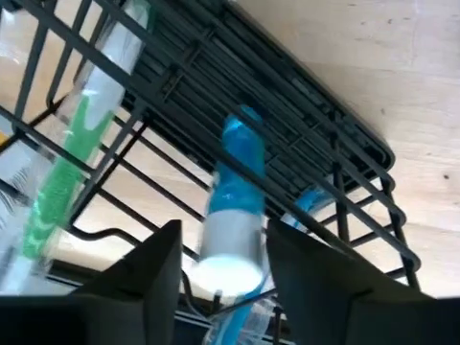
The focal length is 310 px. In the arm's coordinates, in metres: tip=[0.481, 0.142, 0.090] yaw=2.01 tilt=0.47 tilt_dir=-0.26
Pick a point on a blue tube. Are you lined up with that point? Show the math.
Blue tube: at (231, 211)
Going straight down, the gripper lands at: (222, 229)
Gap right in the picture ≈ 0.001 m
Gap up in the picture ≈ 0.007 m
Picture right, in the arm's axes = (cos(yaw), sin(yaw)) = (cos(2.01), sin(2.01)) = (-0.425, 0.905)
Picture up, in the arm's axes = (-sin(yaw), cos(yaw)) = (-0.905, -0.425)
Move = gap right × picture right + gap up × picture up = 0.001 × (-0.425, 0.905) + 0.007 × (-0.905, -0.425) = (-0.007, -0.002) m
New position = tip + move = (0.481, 0.142) + (-0.007, -0.002) = (0.474, 0.140) m
Length of the move = √((-0.007)² + (-0.002)²) = 0.007 m
Lined up (within 0.02 m)? 0.007 < 0.02, so yes
